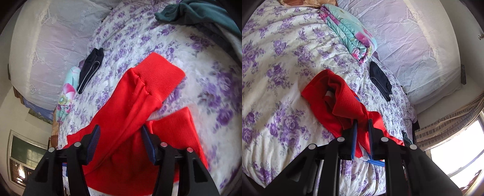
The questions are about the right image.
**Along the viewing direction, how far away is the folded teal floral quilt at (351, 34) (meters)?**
0.395 meters.

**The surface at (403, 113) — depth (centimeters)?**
97.2 centimeters.

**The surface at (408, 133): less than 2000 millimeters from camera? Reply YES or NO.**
YES.

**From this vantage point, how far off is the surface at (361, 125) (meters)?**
0.117 meters.

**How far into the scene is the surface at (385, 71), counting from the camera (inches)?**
32.3 inches.

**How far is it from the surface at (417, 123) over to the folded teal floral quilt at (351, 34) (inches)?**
47.8 inches.

